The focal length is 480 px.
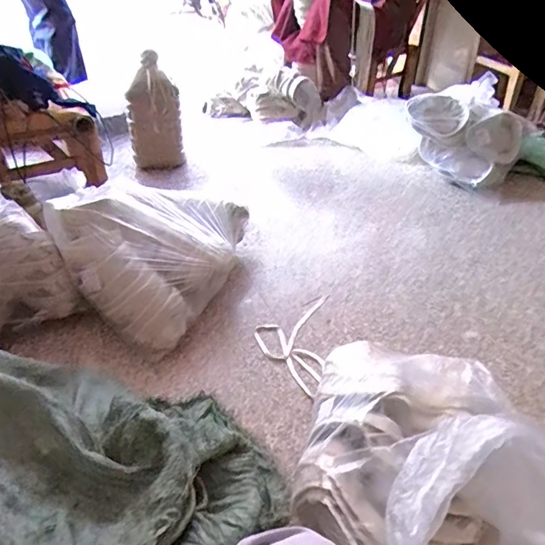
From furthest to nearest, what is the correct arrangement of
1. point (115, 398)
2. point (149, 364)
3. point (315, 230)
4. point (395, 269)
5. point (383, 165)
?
point (383, 165) > point (315, 230) > point (395, 269) > point (149, 364) > point (115, 398)

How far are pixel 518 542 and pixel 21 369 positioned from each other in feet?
2.988

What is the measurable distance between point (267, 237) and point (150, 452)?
32.18 inches

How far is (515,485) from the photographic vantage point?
75.0 centimetres

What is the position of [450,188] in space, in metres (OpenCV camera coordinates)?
(0.631, -0.297, 1.711)

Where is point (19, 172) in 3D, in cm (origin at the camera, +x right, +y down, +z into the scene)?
(-74.2, -29.4, 141.9)

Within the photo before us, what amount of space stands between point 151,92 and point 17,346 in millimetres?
1008

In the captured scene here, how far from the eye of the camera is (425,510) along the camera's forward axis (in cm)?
59.6

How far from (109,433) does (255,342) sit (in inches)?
15.98

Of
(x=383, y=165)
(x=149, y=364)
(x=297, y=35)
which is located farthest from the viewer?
(x=297, y=35)

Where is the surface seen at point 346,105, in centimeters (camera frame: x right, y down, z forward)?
(32.9, -74.2, 214.1)

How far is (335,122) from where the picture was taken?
208.5 centimetres

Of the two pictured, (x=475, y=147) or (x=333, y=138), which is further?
(x=333, y=138)

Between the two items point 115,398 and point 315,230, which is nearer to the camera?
point 115,398

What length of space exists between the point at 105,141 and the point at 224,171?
46.4 centimetres

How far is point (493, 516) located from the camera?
2.460 ft

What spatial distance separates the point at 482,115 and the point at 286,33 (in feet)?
3.426

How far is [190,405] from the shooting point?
38.52 inches

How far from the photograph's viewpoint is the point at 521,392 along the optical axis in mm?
1030

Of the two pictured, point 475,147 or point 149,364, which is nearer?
point 149,364

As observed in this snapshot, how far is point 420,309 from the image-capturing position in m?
1.241

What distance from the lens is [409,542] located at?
563mm

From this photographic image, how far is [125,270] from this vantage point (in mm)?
1066
